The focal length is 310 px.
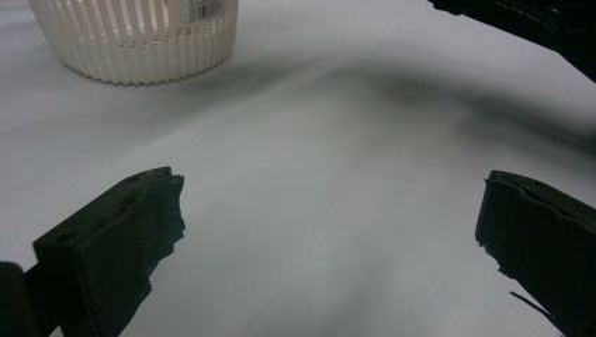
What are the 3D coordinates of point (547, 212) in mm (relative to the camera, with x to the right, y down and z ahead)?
(56, 10, 68)

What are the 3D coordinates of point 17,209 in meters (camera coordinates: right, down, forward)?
(-0.139, 0.020, 0.150)

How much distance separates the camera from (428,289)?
15.8 centimetres

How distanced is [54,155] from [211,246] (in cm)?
11.1

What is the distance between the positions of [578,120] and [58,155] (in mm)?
463

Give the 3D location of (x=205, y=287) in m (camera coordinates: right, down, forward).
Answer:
(-0.042, 0.054, 0.140)

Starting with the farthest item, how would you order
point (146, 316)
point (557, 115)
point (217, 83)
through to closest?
1. point (557, 115)
2. point (217, 83)
3. point (146, 316)

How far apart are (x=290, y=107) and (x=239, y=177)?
87mm

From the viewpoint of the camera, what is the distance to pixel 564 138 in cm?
28.9

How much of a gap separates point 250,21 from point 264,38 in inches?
1.70

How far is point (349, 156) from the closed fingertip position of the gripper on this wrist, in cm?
11.0

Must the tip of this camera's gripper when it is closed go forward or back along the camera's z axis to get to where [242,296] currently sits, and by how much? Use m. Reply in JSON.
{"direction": "forward", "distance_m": 0.026}

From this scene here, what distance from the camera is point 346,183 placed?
200mm

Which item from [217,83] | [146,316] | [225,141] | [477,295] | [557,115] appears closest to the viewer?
[146,316]

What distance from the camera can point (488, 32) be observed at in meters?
0.474

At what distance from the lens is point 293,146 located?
0.707 feet

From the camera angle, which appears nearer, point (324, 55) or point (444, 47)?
point (324, 55)

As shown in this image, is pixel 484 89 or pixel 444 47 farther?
pixel 444 47

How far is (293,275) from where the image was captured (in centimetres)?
15.1

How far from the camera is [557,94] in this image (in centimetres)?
35.5

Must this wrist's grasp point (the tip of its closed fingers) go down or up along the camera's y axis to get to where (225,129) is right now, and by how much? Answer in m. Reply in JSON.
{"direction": "up", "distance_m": 0.035}

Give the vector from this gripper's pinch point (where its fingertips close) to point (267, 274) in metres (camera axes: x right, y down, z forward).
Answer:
(-0.024, 0.044, 0.035)

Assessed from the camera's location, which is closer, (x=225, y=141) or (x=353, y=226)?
(x=353, y=226)

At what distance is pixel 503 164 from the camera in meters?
0.243

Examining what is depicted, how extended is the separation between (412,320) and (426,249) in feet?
0.145

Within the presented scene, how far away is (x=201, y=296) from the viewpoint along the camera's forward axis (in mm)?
137

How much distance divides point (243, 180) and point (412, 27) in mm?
377
